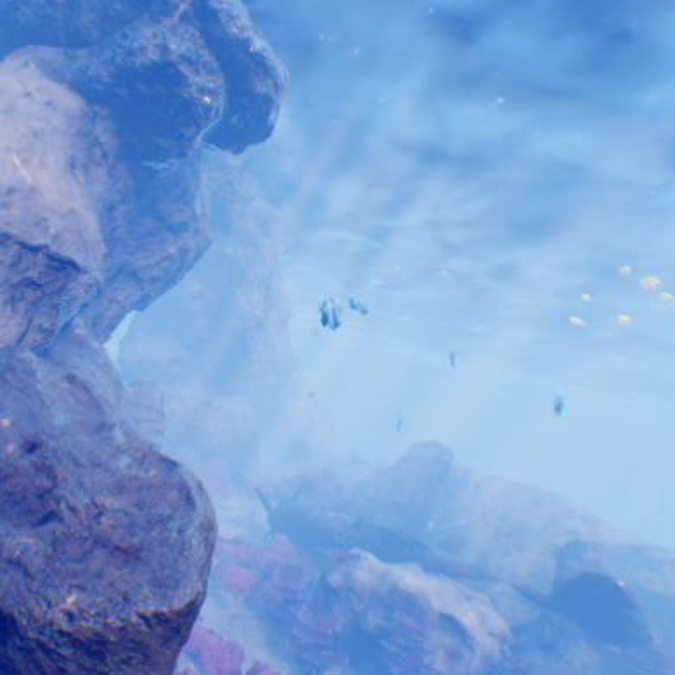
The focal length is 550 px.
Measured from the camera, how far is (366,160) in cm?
1940

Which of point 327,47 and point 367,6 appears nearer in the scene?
point 367,6

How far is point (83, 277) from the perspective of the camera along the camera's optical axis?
794 centimetres

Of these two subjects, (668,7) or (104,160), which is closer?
(104,160)

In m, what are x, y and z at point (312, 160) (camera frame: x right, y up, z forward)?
(-1.01, 6.70, 20.27)

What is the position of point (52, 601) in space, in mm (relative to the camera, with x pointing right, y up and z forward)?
(-2293, -2094, 4379)

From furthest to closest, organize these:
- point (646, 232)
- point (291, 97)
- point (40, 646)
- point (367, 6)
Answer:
point (646, 232) > point (291, 97) > point (367, 6) > point (40, 646)

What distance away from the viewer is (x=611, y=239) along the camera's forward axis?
21722 mm

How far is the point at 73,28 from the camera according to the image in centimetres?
897

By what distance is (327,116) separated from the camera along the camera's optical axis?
17039 mm

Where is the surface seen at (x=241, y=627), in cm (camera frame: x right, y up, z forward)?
(-227, -654, 1302)

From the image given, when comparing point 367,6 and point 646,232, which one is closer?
point 367,6

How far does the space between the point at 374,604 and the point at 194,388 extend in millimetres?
13578

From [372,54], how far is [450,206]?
29.8 ft

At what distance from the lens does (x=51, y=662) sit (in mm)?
4327

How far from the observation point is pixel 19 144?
7.79 meters

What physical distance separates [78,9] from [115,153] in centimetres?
249

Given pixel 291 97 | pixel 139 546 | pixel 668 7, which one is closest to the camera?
pixel 139 546

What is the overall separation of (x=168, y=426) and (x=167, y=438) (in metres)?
0.49

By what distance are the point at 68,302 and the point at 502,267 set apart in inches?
910

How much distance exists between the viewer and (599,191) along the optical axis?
60.0 ft

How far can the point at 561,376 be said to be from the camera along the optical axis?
53132 millimetres

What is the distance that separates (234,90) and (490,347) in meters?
40.3
